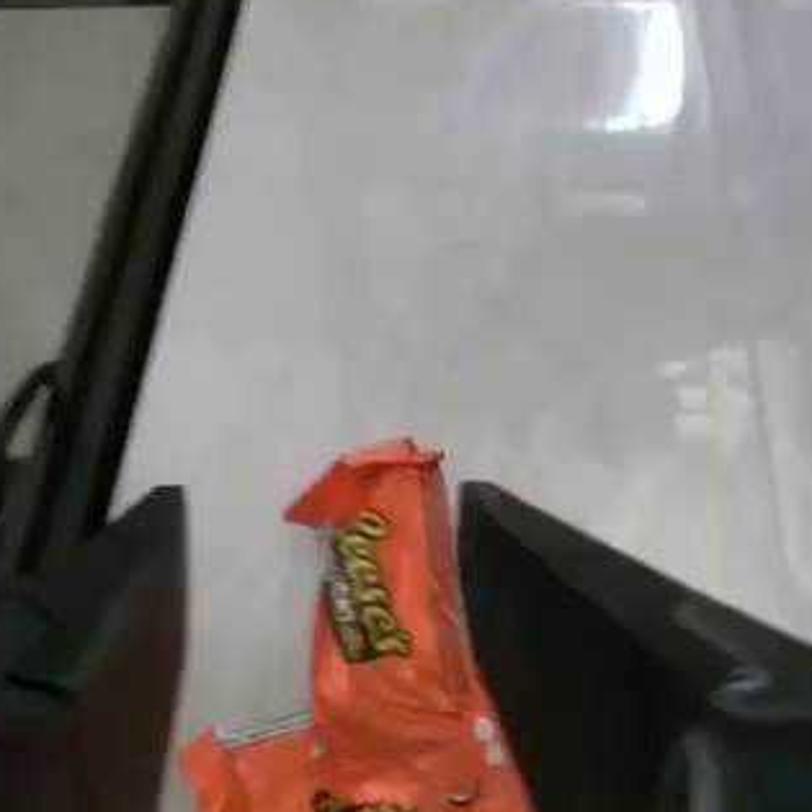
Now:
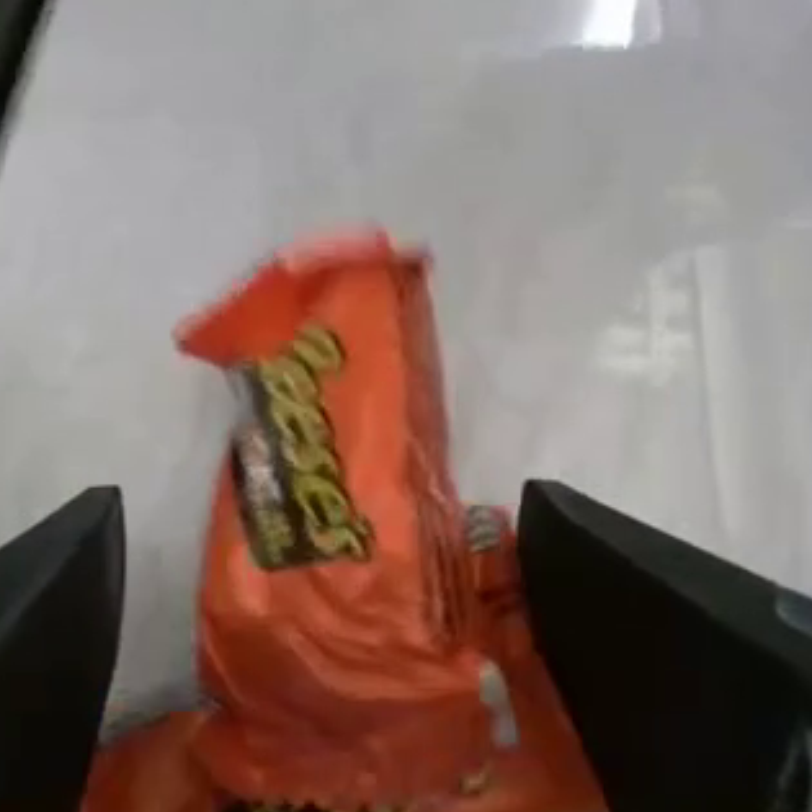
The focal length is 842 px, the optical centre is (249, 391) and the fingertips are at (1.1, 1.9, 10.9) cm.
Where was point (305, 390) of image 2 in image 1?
[365, 550]
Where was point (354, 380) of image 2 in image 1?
[396, 542]
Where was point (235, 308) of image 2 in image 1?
[319, 491]
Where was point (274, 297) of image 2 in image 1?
[343, 484]
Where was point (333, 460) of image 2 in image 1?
[385, 594]
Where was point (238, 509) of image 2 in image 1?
[329, 624]
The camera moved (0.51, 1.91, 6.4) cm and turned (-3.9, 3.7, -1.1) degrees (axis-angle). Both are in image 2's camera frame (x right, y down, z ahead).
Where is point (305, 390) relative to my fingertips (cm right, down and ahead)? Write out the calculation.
In image 1: (365, 550)
Lens distortion: small
Without the rotation = (365, 550) rotated by (3.9, -3.7, 1.1) degrees = (307, 492)
Shift in y = 492 − 390 = 102 px
Pixels from centre = 492 − 391 = 101 px
Depth = (focal length × move down − pixels from centre × move ahead) ÷ shift = (842 × 1.91 − 101 × 6.4) ÷ 102 = (1608.22 − 646.4) ÷ 102 = 961.82 ÷ 102 = 9.4 cm
Right of the camera = (x − centre x) × depth ÷ focal length = (305 − 249) × 9.4 ÷ 842 = 0.6 cm
Down from the camera = (y − centre y) × depth ÷ focal length = (390 − 391) × 9.4 ÷ 842 = 0.0 cm
Offset = (right, down, depth) − fingertips = (0.6, 0.0, 9.4) − (1.1, 1.9, 10.9) = (-0.5, -1.9, -1.5) cm
Between the fingers? no
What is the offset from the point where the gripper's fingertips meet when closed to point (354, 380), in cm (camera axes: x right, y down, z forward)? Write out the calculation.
In image 1: (396, 542)
Lens distortion: small
Without the rotation = (396, 542) rotated by (3.9, -3.7, 1.1) degrees = (337, 485)
Shift in y = 485 − 380 = 105 px
Pixels from centre = 485 − 391 = 94 px
Depth = (focal length × move down − pixels from centre × move ahead) ÷ shift = (842 × 1.91 − 94 × 6.4) ÷ 105 = (1608.22 − 601.6) ÷ 105 = 1006.62 ÷ 105 = 9.6 cm
Right of the camera = (x − centre x) × depth ÷ focal length = (354 − 249) × 9.6 ÷ 842 = 1.2 cm
Down from the camera = (y − centre y) × depth ÷ focal length = (380 − 391) × 9.6 ÷ 842 = -0.1 cm
Offset = (right, down, depth) − fingertips = (1.2, -0.1, 9.6) − (1.1, 1.9, 10.9) = (0.1, -2.0, -1.3) cm
Between the fingers? no
